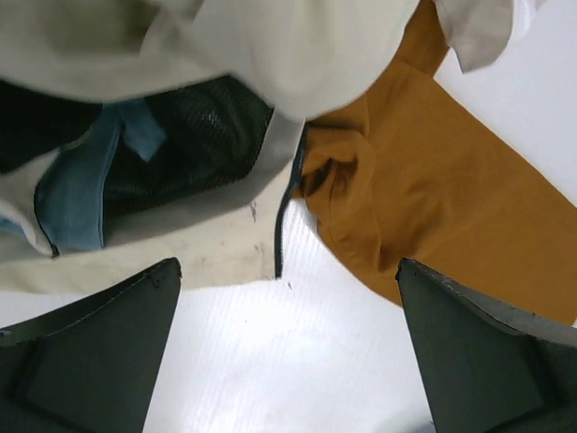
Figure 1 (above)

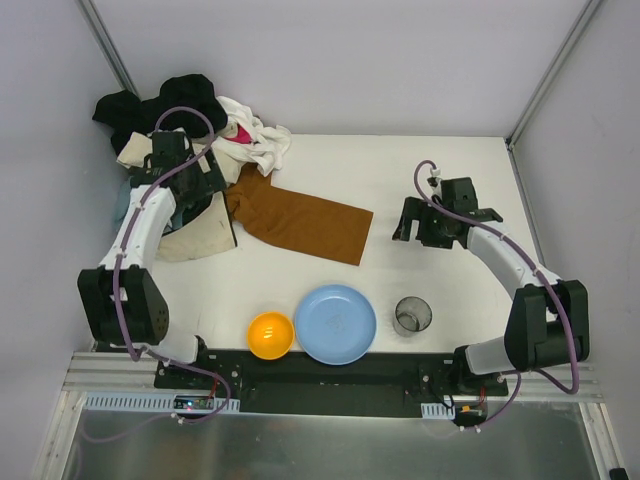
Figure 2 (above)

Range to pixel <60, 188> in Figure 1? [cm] The camera is separated from pixel <60, 188> in Figure 1 by 20.1 cm.
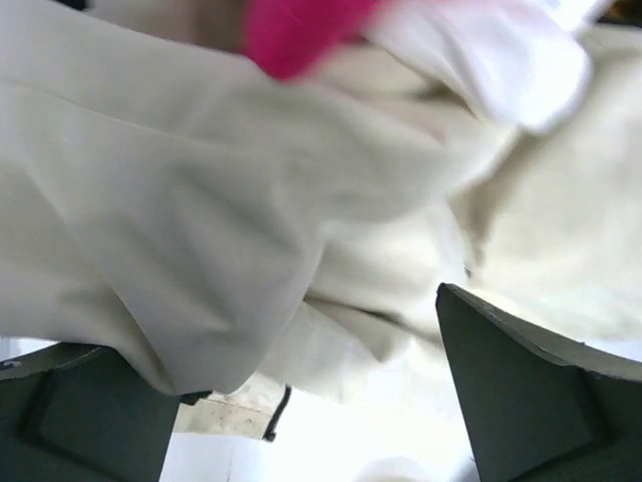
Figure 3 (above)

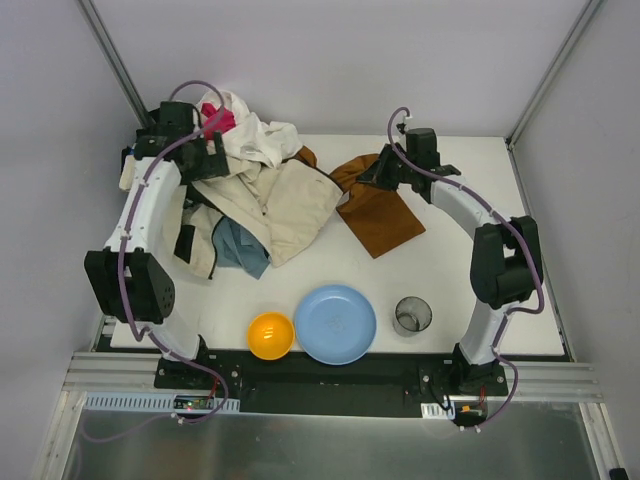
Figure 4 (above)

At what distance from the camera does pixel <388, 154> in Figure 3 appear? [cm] The distance from the camera to pixel <388, 154> in Figure 3 is 14.5 cm.
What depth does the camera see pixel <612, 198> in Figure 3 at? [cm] The scene depth at pixel <612, 198> in Figure 3 is 24.7 cm.
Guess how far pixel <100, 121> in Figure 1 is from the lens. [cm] Pixel <100, 121> in Figure 1 has a depth from the camera of 19.6 cm.
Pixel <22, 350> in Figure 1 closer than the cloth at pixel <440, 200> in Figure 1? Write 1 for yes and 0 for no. 1
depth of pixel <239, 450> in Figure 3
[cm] Pixel <239, 450> in Figure 3 appears at a camera distance of 39.4 cm.
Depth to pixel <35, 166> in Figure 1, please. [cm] Along the camera's viewing axis, pixel <35, 166> in Figure 1 is 18.4 cm out.
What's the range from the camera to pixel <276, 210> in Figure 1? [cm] The camera's distance to pixel <276, 210> in Figure 1 comes out to 28.4 cm.
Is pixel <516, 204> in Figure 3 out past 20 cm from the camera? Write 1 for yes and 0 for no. 1
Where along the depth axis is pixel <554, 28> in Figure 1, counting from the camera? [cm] From the lens, pixel <554, 28> in Figure 1 is about 33.9 cm away.
